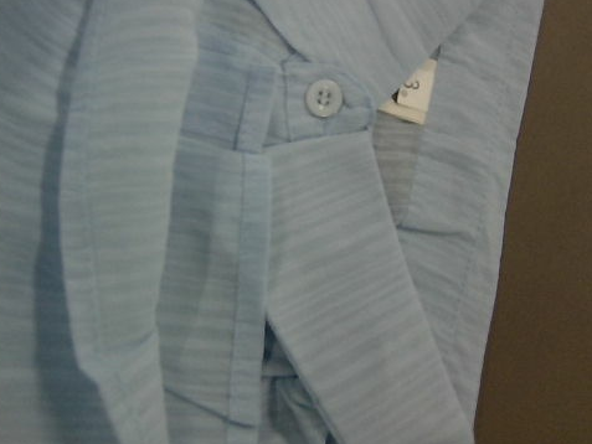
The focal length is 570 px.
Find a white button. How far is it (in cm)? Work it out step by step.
Position in the image: (323, 96)
Endpoints: (323, 79), (323, 117)
Size in the image = 117 - 79 = 38 px
Physical size ≈ 1.3 cm
Distance from the camera = focal length × physical size / size in the image = 570 × 1.3 / 38 = 19.5 cm
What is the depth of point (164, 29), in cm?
17.0
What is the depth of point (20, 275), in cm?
15.1
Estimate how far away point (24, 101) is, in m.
0.160
